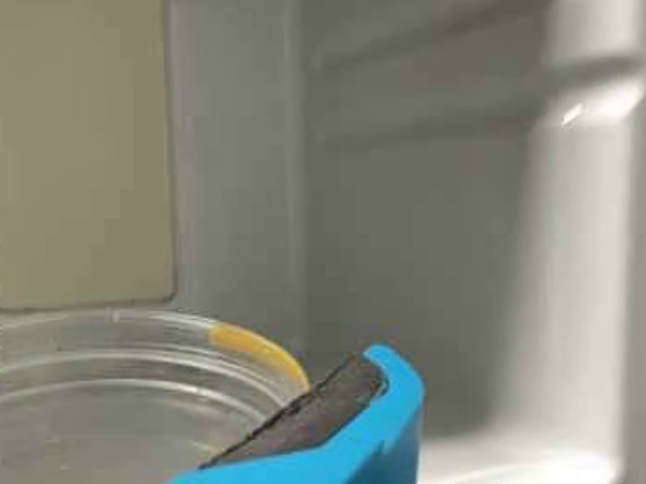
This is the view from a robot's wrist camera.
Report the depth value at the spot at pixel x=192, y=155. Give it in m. That's 0.480 metres.
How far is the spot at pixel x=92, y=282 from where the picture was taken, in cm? 46.3 centimetres or so.
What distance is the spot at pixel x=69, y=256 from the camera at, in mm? 458 millimetres from the camera.
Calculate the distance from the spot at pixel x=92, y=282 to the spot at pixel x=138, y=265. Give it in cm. Estimated: 2.6 centimetres.
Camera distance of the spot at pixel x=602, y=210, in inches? 11.5 inches from the camera.
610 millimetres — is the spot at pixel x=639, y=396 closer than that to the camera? Yes
